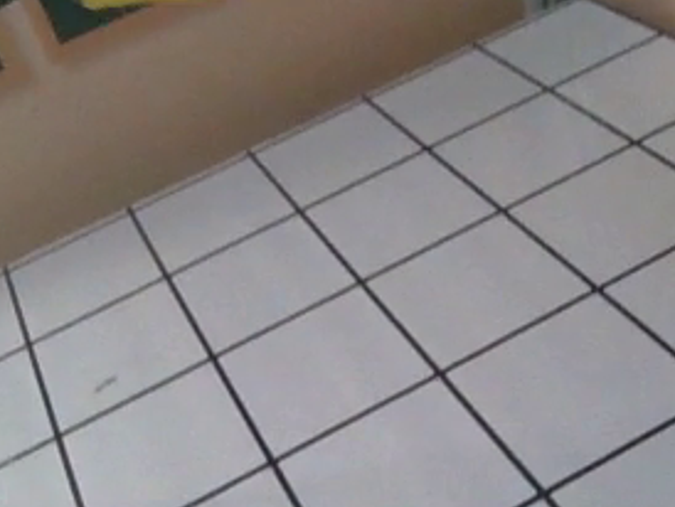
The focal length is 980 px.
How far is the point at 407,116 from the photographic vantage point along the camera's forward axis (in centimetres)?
73.5

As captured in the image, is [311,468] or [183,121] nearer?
[311,468]

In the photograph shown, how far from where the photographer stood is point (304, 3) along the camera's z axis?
0.78 meters

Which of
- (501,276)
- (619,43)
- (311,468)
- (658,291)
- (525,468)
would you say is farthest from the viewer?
(619,43)

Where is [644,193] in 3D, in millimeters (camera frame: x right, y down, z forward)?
(185, -35, 592)

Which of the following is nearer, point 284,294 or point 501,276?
point 501,276

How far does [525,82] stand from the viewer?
2.397 ft

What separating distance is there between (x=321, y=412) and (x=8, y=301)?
28.2 cm

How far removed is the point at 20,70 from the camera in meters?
0.72

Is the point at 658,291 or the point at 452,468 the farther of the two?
the point at 658,291

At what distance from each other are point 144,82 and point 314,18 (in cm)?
14.4

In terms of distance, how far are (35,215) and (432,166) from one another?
312 millimetres

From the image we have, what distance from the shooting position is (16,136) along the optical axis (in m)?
0.73

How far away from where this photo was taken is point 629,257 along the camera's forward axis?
1.802 ft

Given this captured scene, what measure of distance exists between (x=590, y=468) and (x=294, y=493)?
144 mm

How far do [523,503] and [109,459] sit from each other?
0.23 m

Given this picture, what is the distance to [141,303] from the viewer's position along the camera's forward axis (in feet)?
2.09

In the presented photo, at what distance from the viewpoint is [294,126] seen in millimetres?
815

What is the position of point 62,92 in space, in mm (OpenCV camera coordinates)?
(-202, -117, 735)

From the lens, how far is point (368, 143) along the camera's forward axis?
0.72 meters

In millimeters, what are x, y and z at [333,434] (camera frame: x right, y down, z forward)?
(-2, 95, 501)

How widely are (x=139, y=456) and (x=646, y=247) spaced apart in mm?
306

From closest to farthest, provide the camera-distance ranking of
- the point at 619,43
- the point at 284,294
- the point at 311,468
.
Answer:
the point at 311,468, the point at 284,294, the point at 619,43
